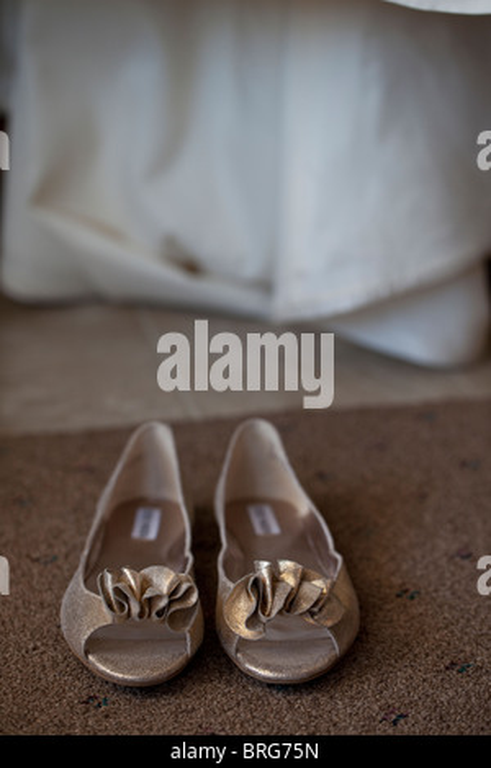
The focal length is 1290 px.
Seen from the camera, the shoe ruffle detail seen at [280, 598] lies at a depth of 80.5 cm.
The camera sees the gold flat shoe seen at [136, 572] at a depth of 82.0 cm.
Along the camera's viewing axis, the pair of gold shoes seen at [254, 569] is 89.4 cm out.
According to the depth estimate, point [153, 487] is 99.0 cm from the camera.
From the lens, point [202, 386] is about 125.6 cm away.
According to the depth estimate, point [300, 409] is 121.5 cm from the camera.
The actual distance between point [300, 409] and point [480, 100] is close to 32.9 cm.
